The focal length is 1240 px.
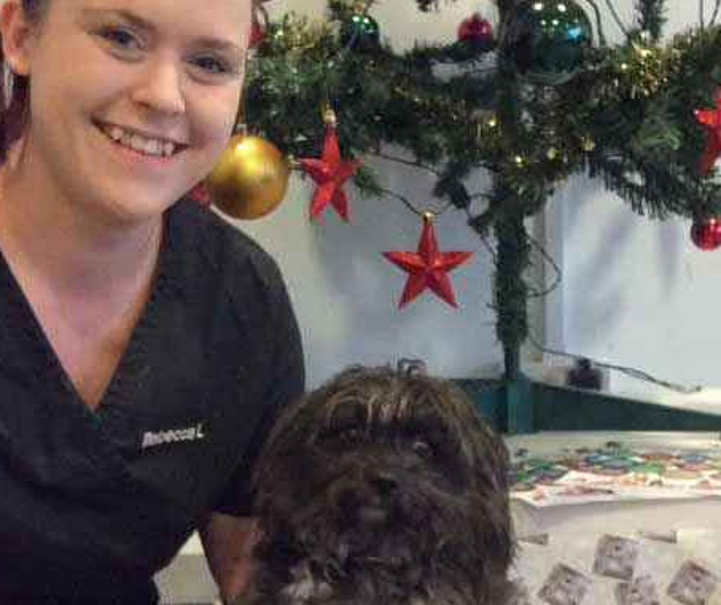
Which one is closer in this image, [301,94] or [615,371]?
[301,94]

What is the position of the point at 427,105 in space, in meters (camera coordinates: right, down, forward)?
(0.09, -0.26, 1.67)

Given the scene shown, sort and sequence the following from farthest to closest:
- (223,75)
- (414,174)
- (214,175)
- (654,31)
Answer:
(414,174) → (654,31) → (214,175) → (223,75)

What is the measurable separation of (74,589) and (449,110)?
0.80 m

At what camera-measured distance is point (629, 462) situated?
1.78 metres

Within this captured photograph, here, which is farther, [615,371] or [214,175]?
[615,371]

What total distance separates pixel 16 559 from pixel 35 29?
504mm

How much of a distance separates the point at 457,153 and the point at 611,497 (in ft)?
1.65

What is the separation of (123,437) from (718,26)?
0.88 m

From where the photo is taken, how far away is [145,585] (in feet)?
4.44

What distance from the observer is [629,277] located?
2321mm

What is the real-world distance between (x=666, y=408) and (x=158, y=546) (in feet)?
3.18

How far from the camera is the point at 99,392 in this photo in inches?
48.8

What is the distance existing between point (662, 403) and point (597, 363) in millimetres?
229

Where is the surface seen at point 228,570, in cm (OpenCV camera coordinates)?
(-15, 31, 141)

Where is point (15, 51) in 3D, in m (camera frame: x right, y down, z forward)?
(-0.33, -0.24, 1.20)

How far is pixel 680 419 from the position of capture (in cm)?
196

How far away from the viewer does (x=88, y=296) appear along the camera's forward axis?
124 centimetres

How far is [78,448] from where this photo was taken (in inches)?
47.1

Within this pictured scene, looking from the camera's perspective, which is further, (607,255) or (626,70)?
(607,255)

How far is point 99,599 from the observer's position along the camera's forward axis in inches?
51.0

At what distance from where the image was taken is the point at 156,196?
1.16 m

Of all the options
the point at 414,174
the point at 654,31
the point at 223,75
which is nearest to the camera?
the point at 223,75
